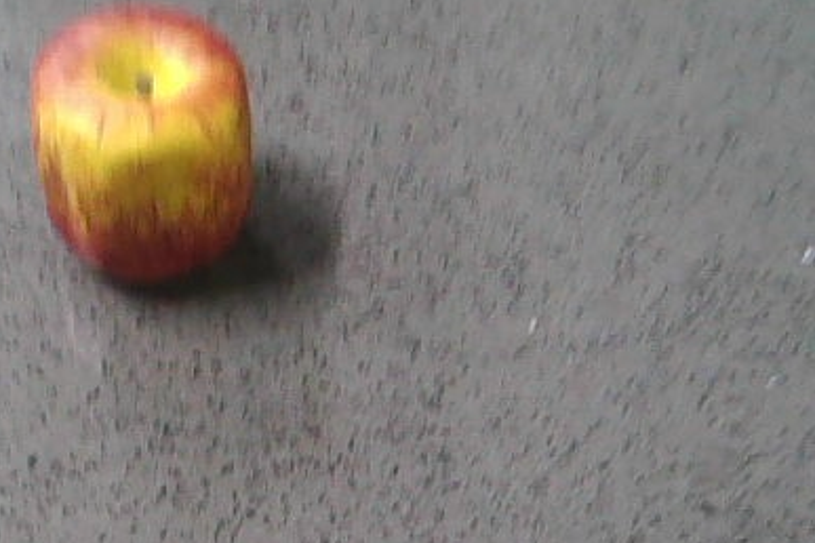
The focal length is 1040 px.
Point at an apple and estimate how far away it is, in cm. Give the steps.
Position in the image: (142, 121)
Endpoints: (136, 4), (148, 282)
Size in pixels = sqrt((148 - 136)^2 + (282 - 4)^2) = 278 px
Actual size: about 7.9 cm
Distance from the camera = focal length * actual size / size in pixels = 1040 * 7.9 / 278 = 29.6 cm
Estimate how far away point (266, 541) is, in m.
0.289
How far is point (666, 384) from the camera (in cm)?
32.7
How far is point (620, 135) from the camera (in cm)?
37.8
